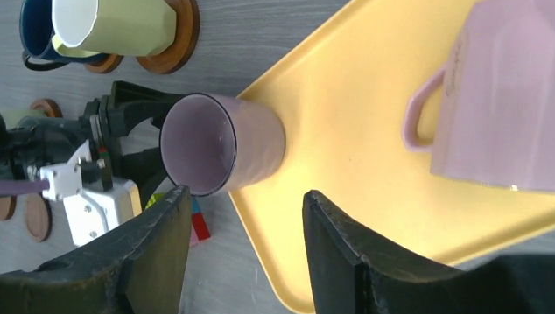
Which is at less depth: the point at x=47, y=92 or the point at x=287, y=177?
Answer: the point at x=287, y=177
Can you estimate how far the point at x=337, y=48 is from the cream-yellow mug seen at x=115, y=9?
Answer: approximately 212 millimeters
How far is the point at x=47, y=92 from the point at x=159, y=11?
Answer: approximately 340 millimeters
